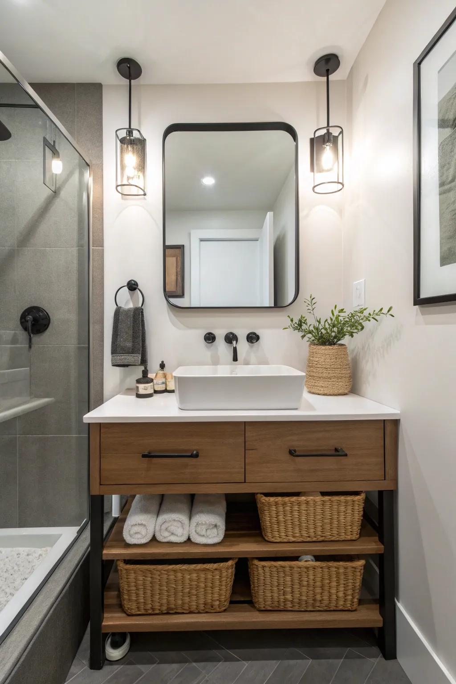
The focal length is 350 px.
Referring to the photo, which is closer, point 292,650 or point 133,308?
point 292,650

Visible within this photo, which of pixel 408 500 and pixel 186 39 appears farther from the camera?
pixel 186 39

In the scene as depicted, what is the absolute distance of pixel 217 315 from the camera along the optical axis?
170 cm

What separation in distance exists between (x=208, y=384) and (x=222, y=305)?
616 mm

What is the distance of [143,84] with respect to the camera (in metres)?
1.68

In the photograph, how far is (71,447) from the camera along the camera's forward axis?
1.60 m

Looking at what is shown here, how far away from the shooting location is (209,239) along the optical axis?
1.66 meters

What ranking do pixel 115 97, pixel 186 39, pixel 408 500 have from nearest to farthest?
pixel 408 500 → pixel 186 39 → pixel 115 97

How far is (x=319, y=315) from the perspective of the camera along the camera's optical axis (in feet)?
5.67

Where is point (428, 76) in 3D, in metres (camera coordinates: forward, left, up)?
(1.00, -0.58, 0.76)

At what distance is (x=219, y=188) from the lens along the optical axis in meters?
1.65

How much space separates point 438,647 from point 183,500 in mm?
854

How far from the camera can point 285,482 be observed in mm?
1164

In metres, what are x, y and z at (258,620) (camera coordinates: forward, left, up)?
(1.17, -0.10, -0.94)

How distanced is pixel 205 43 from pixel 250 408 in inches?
58.9

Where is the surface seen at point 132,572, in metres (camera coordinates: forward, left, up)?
(1.16, 0.32, -0.77)

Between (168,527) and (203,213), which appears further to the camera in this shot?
(203,213)

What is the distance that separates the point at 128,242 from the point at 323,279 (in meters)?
0.98

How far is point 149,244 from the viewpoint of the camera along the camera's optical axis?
1699mm

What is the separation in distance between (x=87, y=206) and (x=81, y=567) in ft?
5.04

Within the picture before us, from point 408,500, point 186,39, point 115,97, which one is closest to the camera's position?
point 408,500

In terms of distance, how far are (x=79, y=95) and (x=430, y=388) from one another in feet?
6.50

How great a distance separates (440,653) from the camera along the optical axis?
0.98m
